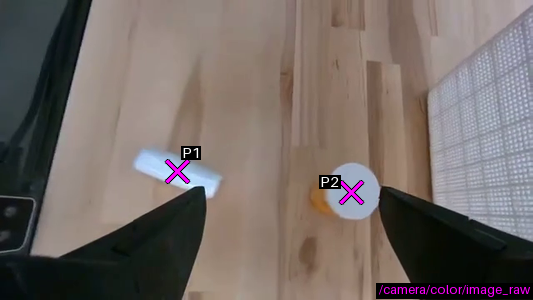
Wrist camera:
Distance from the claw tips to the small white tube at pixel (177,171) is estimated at 0.17 m.
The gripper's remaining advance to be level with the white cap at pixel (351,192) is 0.09 m.
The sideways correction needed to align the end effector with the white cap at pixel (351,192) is 0.05 m right.
